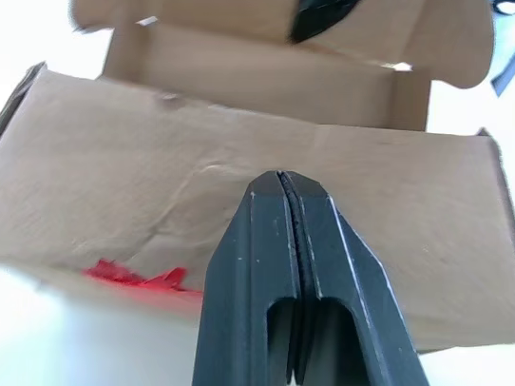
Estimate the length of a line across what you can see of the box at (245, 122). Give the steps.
Actual span ≈ 15.5 cm
Opposite edges: (18, 88), (499, 161)
Span in the image = √((499 − 18)² + (161 − 88)²) = 487 px
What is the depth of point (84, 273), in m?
0.093
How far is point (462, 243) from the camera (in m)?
0.102
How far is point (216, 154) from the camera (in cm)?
11.0
